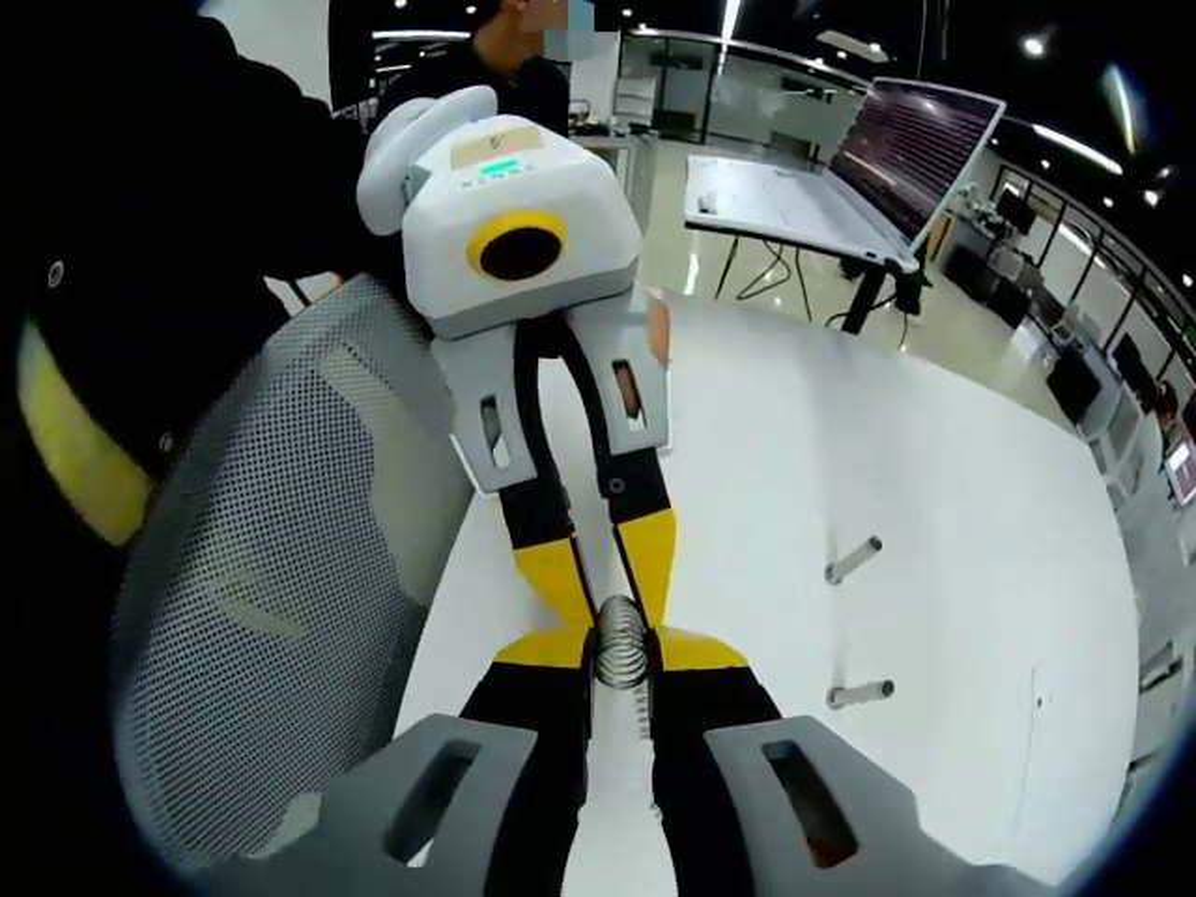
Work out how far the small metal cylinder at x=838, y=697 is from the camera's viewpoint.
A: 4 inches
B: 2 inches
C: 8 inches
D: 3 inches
C

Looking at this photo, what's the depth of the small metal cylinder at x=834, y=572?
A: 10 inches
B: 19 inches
A

